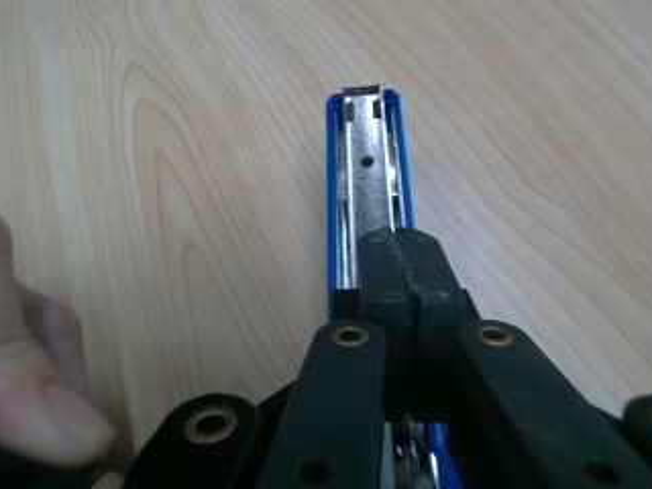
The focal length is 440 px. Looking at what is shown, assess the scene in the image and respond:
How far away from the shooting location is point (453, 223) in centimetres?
16.2

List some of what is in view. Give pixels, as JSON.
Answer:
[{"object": "stapler", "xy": [367, 133]}]

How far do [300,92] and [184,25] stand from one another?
0.088 meters

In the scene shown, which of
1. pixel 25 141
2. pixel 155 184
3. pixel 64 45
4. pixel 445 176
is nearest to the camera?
pixel 445 176

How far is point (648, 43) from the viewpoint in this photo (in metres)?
0.191

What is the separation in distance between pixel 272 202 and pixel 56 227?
0.299 feet

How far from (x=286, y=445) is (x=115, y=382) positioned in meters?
0.124

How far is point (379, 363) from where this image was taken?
0.212 feet

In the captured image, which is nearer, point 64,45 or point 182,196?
point 182,196

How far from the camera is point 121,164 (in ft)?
0.661

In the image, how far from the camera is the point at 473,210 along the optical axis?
0.536 ft

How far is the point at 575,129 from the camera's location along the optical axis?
17.4 centimetres

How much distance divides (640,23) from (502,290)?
0.518ft

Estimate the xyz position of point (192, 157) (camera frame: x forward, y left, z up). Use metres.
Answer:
(0.197, 0.057, 0.038)

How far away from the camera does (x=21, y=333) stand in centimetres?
8.4

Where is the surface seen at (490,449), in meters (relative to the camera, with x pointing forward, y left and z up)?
(0.058, -0.022, -0.028)

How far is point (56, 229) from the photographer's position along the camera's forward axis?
18.9cm

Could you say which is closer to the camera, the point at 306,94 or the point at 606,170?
the point at 606,170
